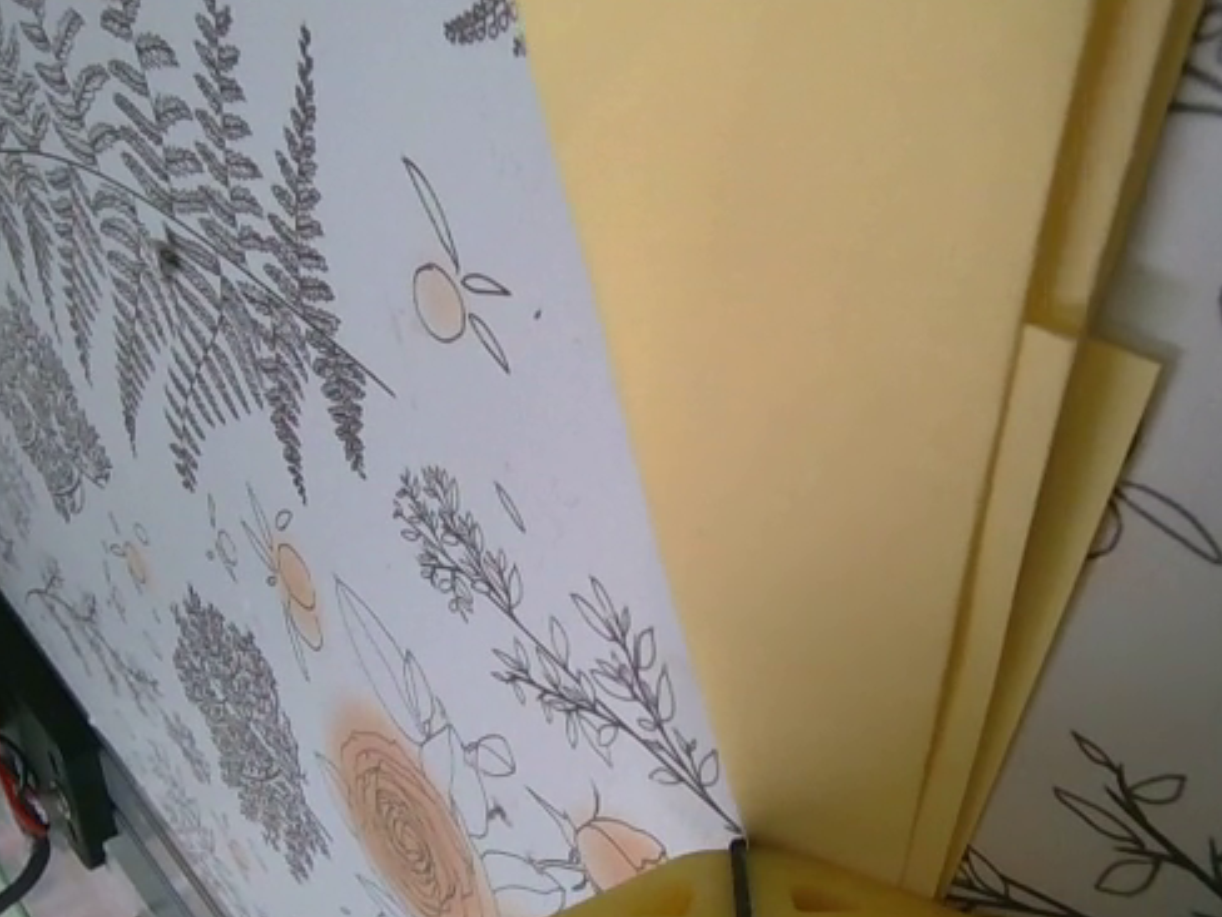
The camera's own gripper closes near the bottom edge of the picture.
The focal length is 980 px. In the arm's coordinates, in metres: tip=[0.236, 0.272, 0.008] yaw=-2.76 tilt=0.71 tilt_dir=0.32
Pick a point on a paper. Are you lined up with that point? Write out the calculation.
Paper: at (827, 349)
Spot straight below the gripper: (755, 887)
Offset right in the picture: about 0.010 m
Offset up in the picture: about 0.054 m
Picture right, in the arm's axes = (cos(yaw), sin(yaw)) = (cos(-2.76), sin(-2.76)) = (-0.928, -0.372)
Picture up, in the arm's axes = (-sin(yaw), cos(yaw)) = (0.372, -0.928)
Move = offset right * picture right + offset up * picture up = 0.010 * (-0.928, -0.372) + 0.054 * (0.372, -0.928) = (0.011, -0.054) m
Target = tip + move = (0.236, 0.272) + (0.011, -0.054) = (0.247, 0.218) m
Length of the move = sqrt(0.011^2 + (-0.054)^2) = 0.055 m
Lined up (within 0.02 m)? 0.055 >= 0.02, so no
